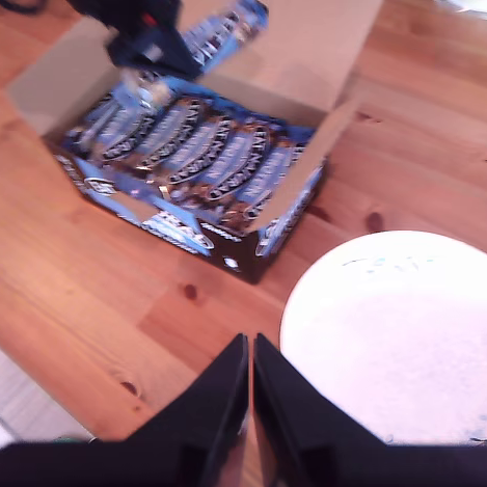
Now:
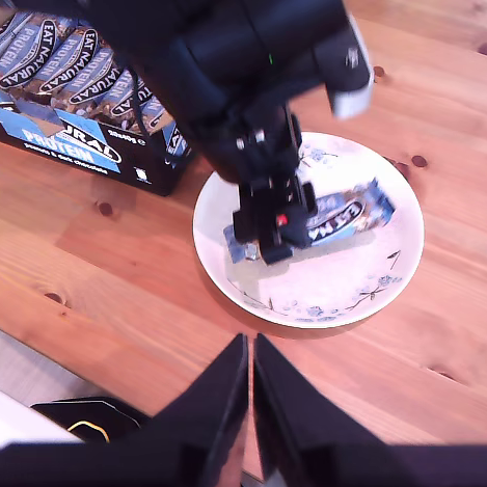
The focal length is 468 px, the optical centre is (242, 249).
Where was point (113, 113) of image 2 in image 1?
[209, 197]
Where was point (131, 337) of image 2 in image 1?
hidden
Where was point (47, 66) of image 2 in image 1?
[148, 139]
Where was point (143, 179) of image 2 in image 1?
[232, 267]
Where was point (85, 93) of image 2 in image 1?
[183, 173]
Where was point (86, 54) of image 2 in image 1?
[189, 127]
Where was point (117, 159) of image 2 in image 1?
[208, 246]
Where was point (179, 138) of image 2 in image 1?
[274, 227]
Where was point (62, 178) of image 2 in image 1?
[151, 252]
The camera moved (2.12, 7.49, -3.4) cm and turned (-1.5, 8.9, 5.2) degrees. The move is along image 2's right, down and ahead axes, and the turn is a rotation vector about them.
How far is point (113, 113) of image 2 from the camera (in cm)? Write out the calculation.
In image 1: (209, 197)
Lens distortion: small
Corrected for the turn = (209, 197) rotated by (1.5, -8.9, -5.2) degrees = (129, 190)
Shift in y = 190 - 113 = 77 px
Pixels from centre = 190 - 249 = -59 px
Depth = (focal length * move down - pixels from centre * move ahead) / shift = (468 * 7.49 - (-59) * (-3.4)) / 77 = (3505.32 - 200.6) / 77 = 3304.72 / 77 = 42.9 cm
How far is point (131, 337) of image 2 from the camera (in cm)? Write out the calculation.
In image 1: hidden, so can't triangulate
Estimated depth ≈ 39.7 cm
